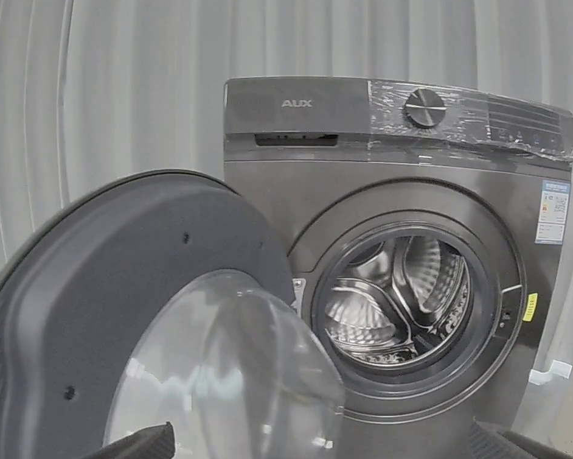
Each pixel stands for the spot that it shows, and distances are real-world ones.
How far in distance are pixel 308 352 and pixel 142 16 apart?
1.024 metres

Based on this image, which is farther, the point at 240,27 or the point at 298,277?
the point at 240,27

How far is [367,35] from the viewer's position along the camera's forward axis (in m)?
0.912

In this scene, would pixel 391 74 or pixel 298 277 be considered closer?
pixel 298 277

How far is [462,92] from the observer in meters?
0.436

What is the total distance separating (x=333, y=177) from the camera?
47.1cm

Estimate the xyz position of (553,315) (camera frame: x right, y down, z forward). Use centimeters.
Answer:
(98.0, 29.1, 89.1)

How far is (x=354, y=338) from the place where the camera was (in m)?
0.818

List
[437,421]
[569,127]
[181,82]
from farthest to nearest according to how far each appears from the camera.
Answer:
[181,82] → [437,421] → [569,127]

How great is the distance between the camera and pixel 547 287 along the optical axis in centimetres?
46.9

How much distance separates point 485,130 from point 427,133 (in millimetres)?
99

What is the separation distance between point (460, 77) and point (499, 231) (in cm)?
60.6

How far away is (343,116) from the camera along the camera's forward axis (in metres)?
0.447

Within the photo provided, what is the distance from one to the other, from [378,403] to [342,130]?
0.497 meters

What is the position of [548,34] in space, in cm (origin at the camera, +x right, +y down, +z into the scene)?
(82.3, -66.9, 73.8)

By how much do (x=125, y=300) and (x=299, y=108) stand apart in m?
0.370

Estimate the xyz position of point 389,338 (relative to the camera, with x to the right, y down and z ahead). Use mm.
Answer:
(290, 307, 827)

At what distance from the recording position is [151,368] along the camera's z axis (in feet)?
0.620

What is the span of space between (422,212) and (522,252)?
0.673 feet

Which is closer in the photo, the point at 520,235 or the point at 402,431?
the point at 520,235

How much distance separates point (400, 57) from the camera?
862mm

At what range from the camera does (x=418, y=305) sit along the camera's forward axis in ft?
2.666

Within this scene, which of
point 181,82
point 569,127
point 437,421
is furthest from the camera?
point 181,82
